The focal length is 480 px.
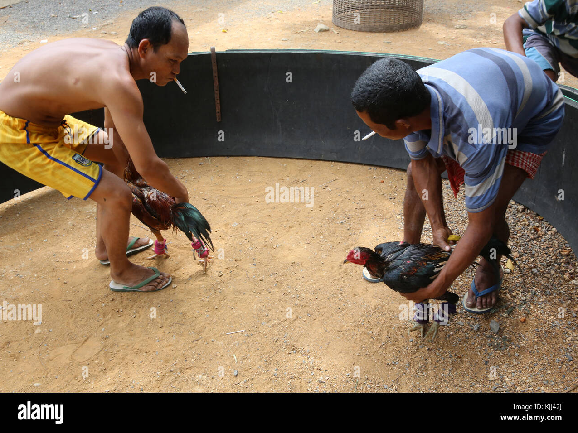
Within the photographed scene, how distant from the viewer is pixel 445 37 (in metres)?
9.34

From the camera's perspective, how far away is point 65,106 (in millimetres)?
3199

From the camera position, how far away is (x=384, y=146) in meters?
5.35

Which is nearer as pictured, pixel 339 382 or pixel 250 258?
pixel 339 382

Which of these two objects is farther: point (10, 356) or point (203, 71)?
point (203, 71)

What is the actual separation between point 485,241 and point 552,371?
1.12 m

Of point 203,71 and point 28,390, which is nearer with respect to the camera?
point 28,390

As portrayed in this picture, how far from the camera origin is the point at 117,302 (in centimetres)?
376

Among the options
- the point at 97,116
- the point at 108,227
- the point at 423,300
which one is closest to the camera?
the point at 423,300

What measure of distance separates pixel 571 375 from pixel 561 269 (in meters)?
1.05

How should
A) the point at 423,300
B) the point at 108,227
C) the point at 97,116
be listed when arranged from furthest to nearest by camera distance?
1. the point at 97,116
2. the point at 108,227
3. the point at 423,300

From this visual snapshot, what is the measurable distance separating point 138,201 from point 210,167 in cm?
194

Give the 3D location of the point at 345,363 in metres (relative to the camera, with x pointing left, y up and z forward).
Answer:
(-0.37, -0.96, 3.15)

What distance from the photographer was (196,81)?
5494 mm

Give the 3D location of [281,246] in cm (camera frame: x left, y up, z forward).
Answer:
(7, -26, 427)

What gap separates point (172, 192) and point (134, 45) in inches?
38.7

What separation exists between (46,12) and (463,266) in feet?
37.6

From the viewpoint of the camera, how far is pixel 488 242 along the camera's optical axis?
2977mm

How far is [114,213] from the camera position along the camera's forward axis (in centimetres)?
346

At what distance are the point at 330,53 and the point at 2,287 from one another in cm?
386

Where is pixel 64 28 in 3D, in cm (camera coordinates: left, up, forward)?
(462, 388, 991)

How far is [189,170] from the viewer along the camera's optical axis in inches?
218

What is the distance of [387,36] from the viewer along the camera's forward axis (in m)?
9.46
